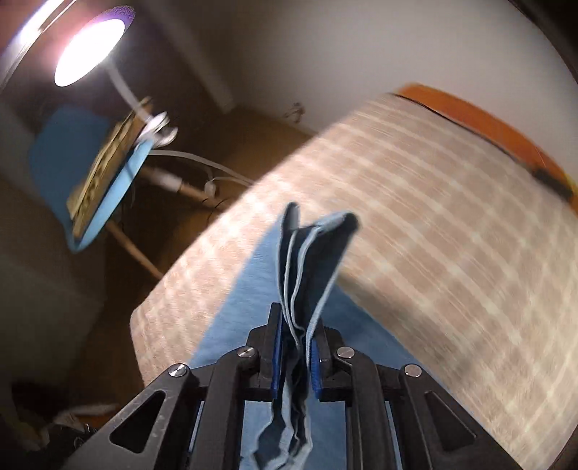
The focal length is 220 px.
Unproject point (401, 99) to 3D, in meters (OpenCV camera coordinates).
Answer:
(0.161, -0.219, 0.244)

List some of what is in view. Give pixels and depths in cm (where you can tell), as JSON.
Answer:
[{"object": "lamp", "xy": [90, 50]}, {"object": "chair", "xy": [105, 202], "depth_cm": 38.8}]

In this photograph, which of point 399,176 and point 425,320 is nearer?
point 425,320

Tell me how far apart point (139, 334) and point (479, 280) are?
1.302 feet

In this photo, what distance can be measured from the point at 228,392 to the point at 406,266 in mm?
146

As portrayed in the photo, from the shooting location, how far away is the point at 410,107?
0.232 metres

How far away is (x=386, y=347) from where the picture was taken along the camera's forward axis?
130 millimetres

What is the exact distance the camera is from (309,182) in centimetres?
23.4

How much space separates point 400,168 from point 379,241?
0.297 ft

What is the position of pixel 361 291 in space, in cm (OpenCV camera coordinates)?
(5.2, 3.1, 15.9)

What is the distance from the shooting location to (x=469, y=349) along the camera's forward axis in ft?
0.336

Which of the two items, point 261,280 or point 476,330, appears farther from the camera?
point 261,280

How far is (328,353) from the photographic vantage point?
0.247ft

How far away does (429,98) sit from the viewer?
0.228 metres

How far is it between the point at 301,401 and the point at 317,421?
0.079ft

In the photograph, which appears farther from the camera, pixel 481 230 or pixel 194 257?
pixel 194 257

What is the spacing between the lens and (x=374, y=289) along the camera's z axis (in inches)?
6.09

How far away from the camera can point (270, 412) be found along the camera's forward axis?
0.414ft
